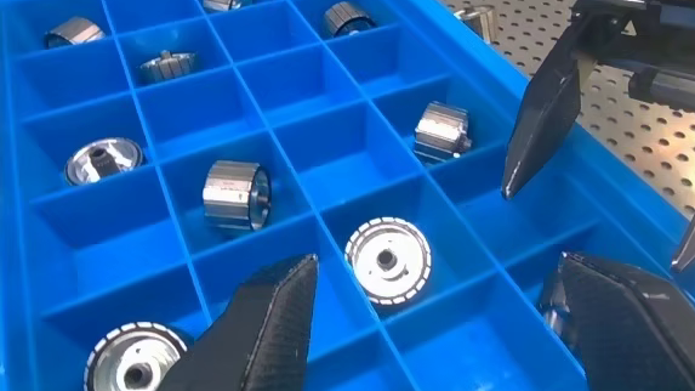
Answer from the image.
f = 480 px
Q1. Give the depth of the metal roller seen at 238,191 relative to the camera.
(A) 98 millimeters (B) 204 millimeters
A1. B

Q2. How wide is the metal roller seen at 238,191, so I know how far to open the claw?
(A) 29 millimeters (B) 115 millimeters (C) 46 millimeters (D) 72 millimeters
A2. A

